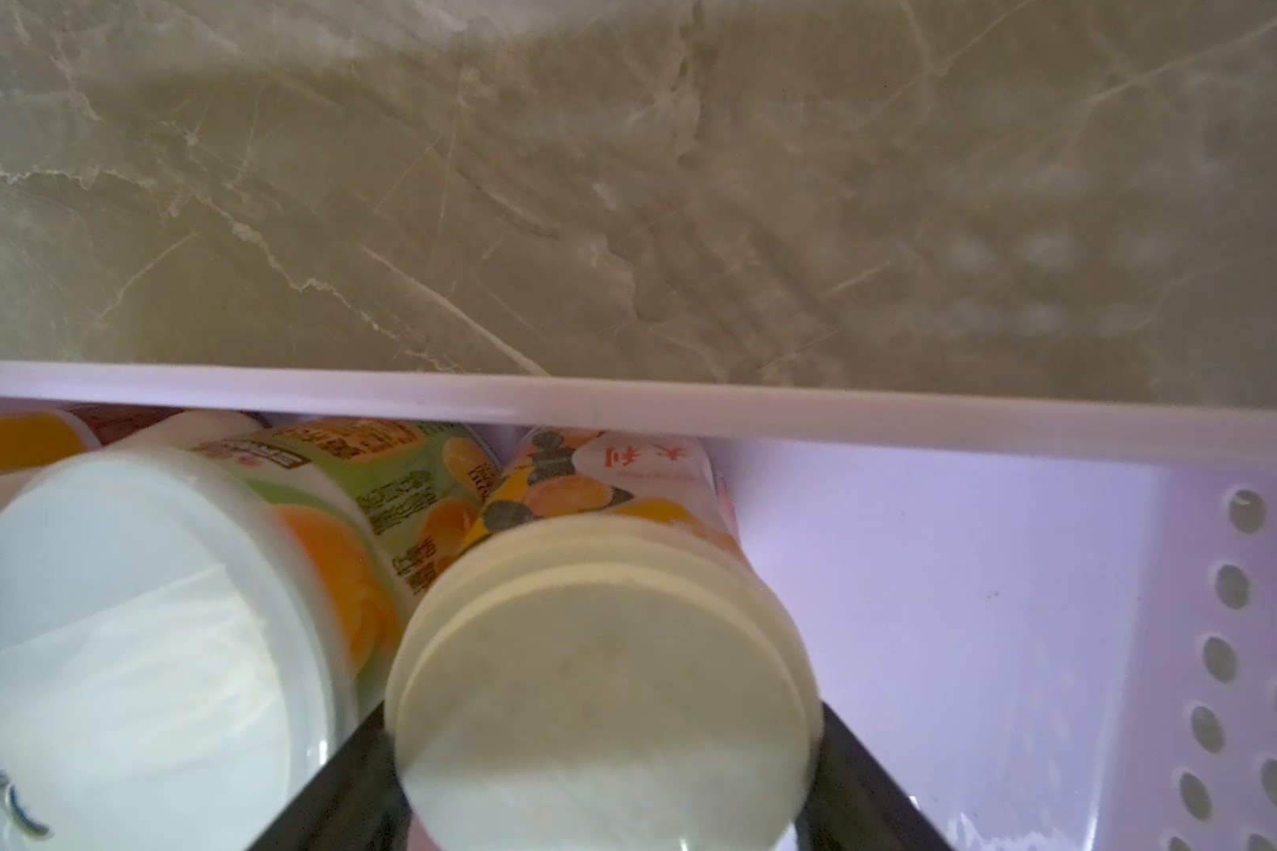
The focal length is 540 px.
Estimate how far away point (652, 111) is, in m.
0.14
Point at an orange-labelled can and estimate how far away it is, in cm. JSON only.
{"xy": [598, 670], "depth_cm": 7.0}
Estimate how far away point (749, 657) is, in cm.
6.8
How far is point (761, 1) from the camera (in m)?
0.14
